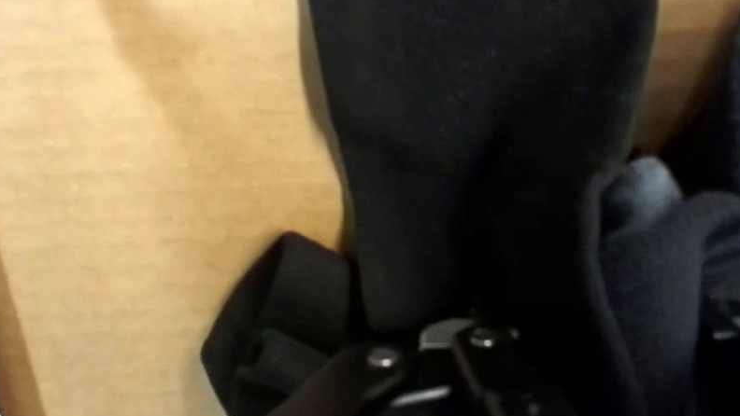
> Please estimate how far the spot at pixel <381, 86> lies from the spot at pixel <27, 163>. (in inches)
Roughly 3.9 in
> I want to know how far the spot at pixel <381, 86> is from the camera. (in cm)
Roughly 15.9 cm
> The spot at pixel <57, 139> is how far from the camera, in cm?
Roughly 18.8 cm
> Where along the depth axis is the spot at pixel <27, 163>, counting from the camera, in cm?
Roughly 19.2 cm
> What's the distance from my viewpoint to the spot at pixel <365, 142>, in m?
Roughly 0.162 m
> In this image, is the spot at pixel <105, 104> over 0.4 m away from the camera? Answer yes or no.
No
